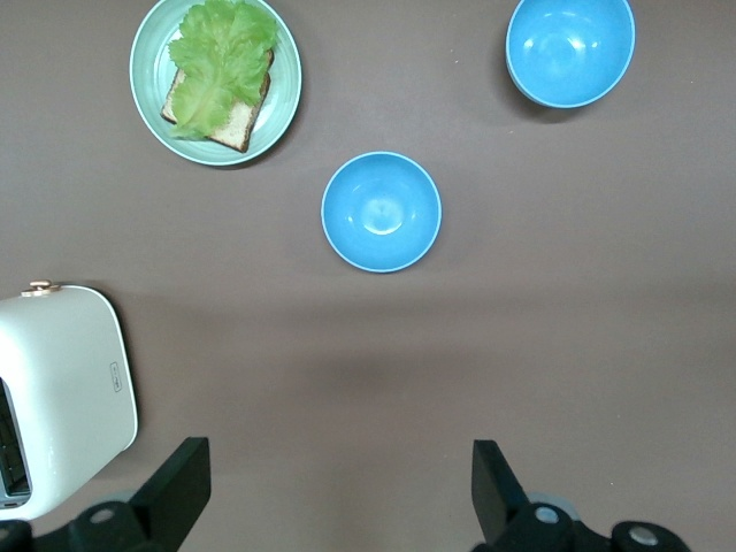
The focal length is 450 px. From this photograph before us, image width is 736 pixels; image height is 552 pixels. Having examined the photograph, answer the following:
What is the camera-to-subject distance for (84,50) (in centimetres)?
53.0

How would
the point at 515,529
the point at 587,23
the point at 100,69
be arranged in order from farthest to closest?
the point at 100,69, the point at 587,23, the point at 515,529

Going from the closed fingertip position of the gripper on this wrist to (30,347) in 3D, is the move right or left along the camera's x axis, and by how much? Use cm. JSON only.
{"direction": "left", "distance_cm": 32.8}

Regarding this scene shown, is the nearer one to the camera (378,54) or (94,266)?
(378,54)

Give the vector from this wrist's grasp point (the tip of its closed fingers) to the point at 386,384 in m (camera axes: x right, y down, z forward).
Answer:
(0.031, 0.074, 0.424)

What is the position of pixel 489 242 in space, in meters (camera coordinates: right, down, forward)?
(0.146, -0.048, 0.553)

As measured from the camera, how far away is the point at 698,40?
0.51 metres

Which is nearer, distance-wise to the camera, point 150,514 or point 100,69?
point 150,514

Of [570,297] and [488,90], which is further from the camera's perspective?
[570,297]

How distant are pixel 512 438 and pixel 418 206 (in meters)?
0.34

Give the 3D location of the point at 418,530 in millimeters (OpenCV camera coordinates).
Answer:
(65, 351, 623)

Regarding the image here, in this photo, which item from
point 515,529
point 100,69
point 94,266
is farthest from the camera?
point 94,266

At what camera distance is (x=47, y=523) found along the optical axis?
2.095ft

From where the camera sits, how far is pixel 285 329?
1.904 feet

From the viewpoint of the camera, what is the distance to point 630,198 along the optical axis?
0.54 meters

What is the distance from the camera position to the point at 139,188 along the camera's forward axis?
0.56 metres

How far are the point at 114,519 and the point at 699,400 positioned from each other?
2.266 ft

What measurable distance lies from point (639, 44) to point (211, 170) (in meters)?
0.53

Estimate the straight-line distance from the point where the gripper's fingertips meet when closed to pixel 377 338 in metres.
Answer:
0.41

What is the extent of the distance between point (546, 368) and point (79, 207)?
2.079 feet

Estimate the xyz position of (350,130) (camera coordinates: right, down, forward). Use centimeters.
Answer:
(-2.6, -18.2, 53.7)

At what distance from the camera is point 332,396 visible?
593mm

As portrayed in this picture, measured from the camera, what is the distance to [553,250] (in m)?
0.55

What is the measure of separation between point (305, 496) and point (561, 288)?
0.45 meters

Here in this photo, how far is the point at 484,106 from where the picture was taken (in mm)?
527

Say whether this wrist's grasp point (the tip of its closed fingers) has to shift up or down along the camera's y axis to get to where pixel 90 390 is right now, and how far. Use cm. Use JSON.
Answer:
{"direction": "down", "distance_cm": 6.3}

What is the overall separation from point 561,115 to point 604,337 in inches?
11.10
